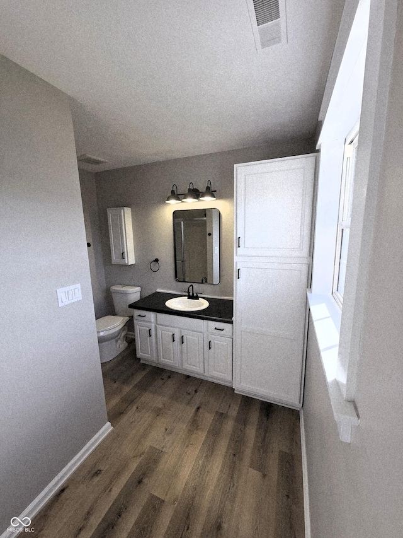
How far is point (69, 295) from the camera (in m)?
1.447
